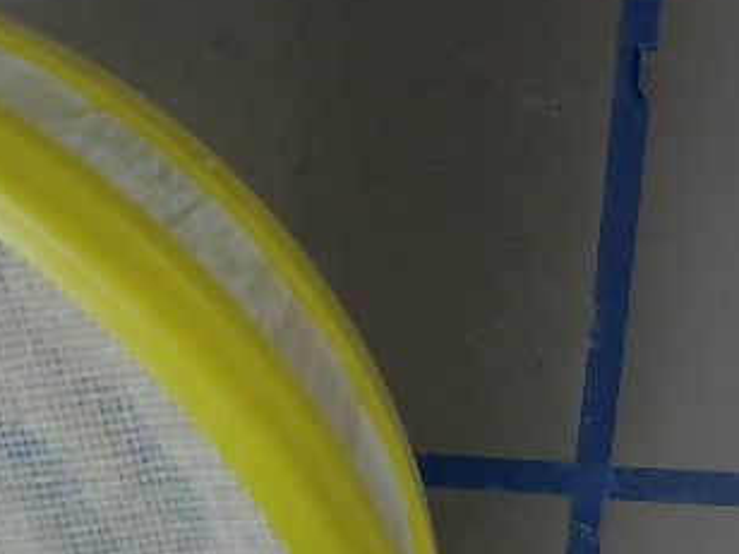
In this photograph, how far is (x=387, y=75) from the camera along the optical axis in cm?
29.9

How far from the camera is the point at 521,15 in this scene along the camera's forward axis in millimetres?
297

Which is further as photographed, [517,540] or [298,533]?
[517,540]

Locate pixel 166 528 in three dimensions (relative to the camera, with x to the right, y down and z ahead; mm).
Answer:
(-28, 34, 149)

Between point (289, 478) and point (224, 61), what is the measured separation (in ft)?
0.667

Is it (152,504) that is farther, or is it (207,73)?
(207,73)

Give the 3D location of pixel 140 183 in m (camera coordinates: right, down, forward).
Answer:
(-0.025, -0.010, 0.122)

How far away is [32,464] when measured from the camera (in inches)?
5.89

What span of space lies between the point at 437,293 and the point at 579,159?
0.052 metres

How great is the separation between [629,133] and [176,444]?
0.632 ft

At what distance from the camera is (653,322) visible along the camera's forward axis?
309 mm

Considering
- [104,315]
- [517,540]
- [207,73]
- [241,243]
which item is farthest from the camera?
[517,540]

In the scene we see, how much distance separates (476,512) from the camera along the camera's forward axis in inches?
12.49

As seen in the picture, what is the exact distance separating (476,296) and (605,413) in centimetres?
5.0

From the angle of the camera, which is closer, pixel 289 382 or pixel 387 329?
pixel 289 382

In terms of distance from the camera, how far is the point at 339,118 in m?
0.300

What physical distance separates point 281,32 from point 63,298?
0.170m

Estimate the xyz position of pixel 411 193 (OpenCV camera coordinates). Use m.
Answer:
(0.011, -0.022, 0.303)

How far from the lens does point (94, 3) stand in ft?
0.970

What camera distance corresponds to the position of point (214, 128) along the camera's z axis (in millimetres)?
300

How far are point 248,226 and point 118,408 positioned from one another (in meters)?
0.029

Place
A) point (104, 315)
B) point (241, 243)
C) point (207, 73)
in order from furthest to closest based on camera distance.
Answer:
point (207, 73) → point (241, 243) → point (104, 315)

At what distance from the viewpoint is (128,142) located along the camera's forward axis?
0.442 feet
